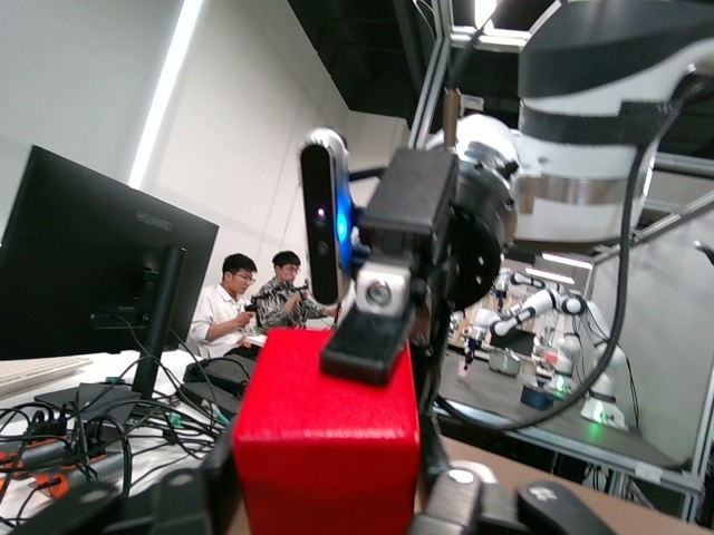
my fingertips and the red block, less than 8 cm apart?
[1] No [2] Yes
2
